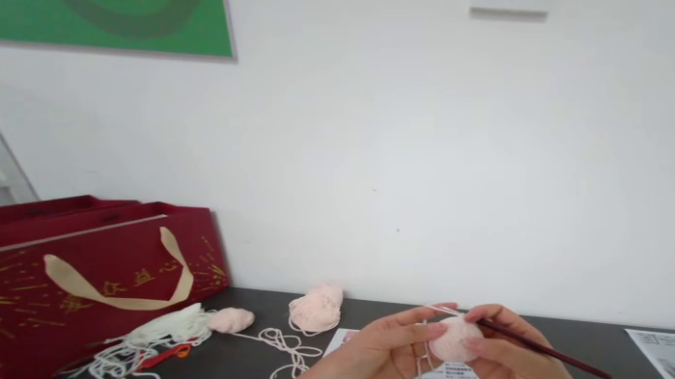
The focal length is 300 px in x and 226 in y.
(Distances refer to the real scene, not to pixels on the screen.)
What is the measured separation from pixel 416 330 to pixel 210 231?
0.47 meters

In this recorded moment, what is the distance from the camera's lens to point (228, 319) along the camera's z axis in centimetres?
44.3

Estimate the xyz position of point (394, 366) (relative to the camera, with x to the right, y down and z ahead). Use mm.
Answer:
(41, 190, 204)

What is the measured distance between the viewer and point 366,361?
18.4cm

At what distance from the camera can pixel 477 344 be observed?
0.17 metres

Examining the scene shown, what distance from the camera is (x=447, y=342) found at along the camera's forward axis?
18.2 centimetres

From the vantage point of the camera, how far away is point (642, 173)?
694mm

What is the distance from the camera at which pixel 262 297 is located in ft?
2.35

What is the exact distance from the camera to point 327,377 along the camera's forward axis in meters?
0.18

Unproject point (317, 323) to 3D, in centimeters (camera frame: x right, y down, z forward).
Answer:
(-3.7, 26.6, 42.6)

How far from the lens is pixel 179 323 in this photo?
0.47 metres

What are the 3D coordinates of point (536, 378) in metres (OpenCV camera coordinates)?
(0.122, 0.157, 0.134)

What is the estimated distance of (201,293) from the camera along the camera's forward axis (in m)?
0.58
